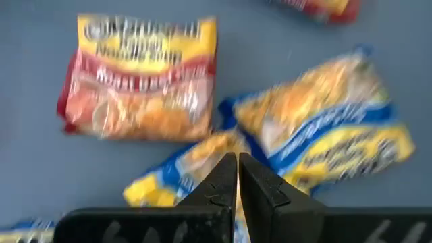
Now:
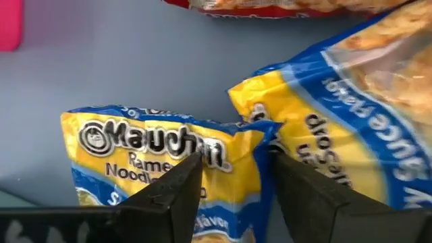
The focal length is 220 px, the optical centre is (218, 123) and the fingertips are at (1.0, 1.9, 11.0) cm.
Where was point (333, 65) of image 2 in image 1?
[183, 170]
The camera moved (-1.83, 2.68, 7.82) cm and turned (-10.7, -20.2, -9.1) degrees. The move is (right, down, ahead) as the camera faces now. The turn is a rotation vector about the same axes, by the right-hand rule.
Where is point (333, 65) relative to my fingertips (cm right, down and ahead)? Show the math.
Same point in image 1: (183, 170)
Lens distortion: small
Corrected for the turn = (183, 170) rotated by (10.7, 20.2, 9.1) degrees = (258, 128)
Parallax in x = 258 - 333 = -75 px
Pixels from centre = 258 - 218 = 40 px
Depth = (focal length · move right - pixels from centre · move ahead) / parallax = (220 · (-1.83) - 40 · 7.82) / (-75) = (-402.6 - 312.8) / (-75) = -715.4 / (-75) = 9.5 cm
Right of the camera = (x - centre x) · depth / focal length = (333 - 218) · 9.5 / 220 = 5.0 cm
Down from the camera = (y - centre y) · depth / focal length = (65 - 123) · 9.5 / 220 = -2.5 cm
Offset = (right, down, depth) - fingertips = (5.0, -2.5, 9.5) - (1.0, 1.9, 11.0) = (4.0, -4.4, -1.5) cm
Would closing now pinch that exact spot? no
